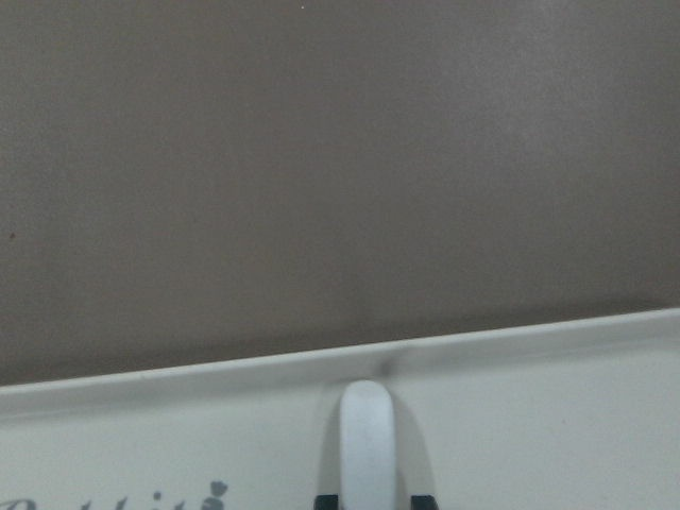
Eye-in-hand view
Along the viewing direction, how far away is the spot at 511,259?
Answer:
18.6cm
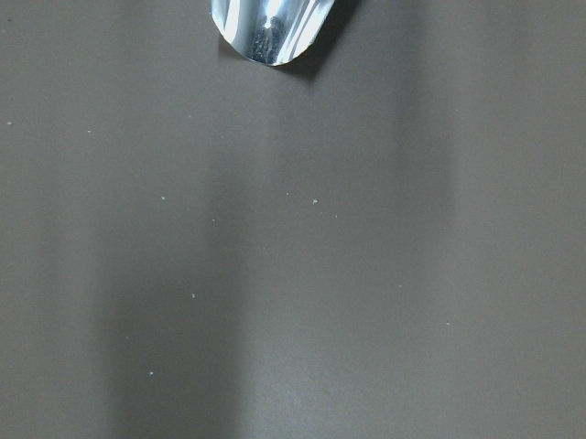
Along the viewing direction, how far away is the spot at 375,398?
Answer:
28.7cm
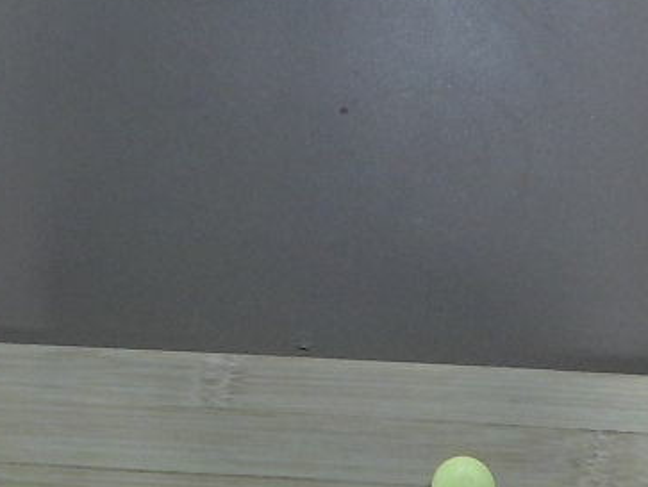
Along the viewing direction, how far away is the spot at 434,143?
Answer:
32.7cm
